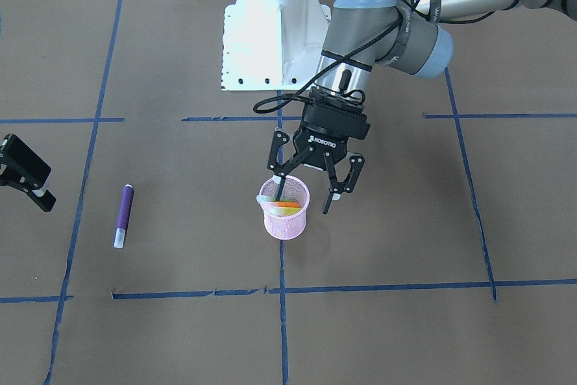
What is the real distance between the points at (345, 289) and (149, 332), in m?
0.36
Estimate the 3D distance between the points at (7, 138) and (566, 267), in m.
0.93
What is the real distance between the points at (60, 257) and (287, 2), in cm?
66.7
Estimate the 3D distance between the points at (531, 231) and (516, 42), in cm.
52.7
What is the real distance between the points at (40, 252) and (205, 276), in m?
0.32
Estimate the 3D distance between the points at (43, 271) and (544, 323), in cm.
93.4
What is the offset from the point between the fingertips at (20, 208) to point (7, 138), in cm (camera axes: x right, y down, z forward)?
4.5, -6.8, -8.9
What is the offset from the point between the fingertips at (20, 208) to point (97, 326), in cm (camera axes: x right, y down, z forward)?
-1.2, 19.5, 22.6
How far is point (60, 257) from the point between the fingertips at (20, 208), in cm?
30.7
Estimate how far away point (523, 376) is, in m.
0.79
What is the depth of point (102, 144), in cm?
95.1
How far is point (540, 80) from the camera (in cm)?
107.2
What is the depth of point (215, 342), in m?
0.79
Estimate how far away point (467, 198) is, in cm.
93.3
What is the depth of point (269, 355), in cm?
78.6
